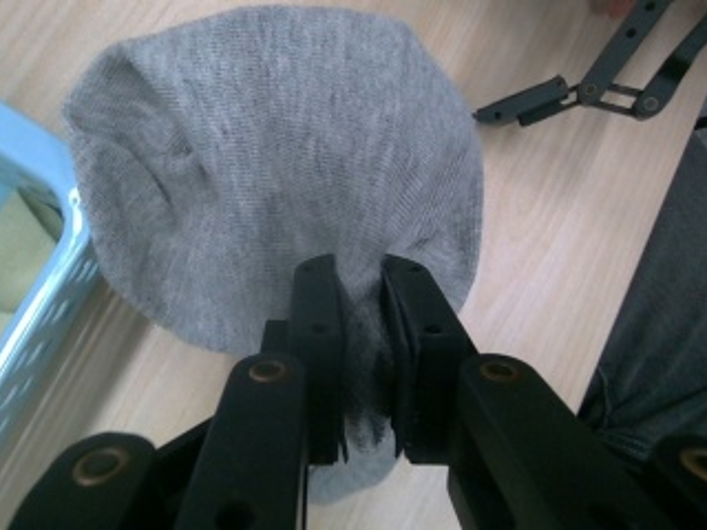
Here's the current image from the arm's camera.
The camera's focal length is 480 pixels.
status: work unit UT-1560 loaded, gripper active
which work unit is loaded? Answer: UT-1560
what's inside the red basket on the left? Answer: basket is blue, holds greenish fabric
Check whether pixel [109, 208] lies at a greater depth than the grey sock located at [286, 166]. True or false? Answer: false
Next, the distance between the grey sock located at [286, 166] and pixel [69, 56]. Answer: 13.2 cm
Distance, pixel [334, 277] to pixel [142, 144]? Answer: 5.5 cm
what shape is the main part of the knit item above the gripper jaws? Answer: It's a rounded, roughly circular shape.
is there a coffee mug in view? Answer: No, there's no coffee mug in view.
